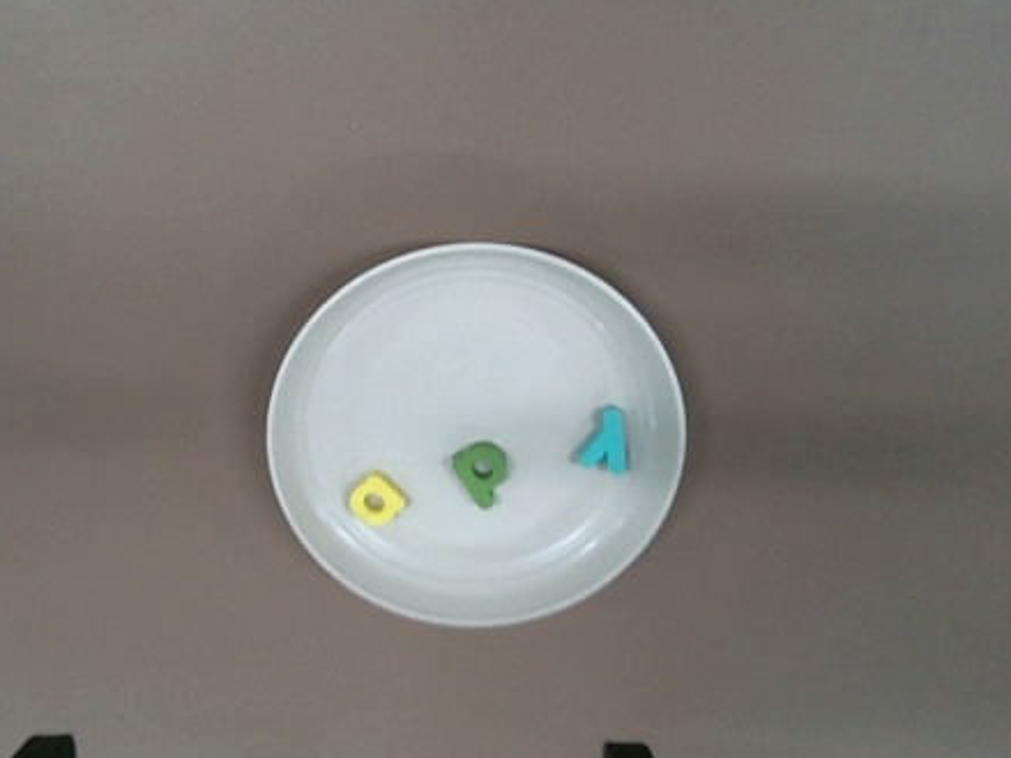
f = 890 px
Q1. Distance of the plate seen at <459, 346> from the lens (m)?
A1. Depth: 0.43 m.

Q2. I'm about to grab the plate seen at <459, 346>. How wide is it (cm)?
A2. I'd put it at 20 cm.

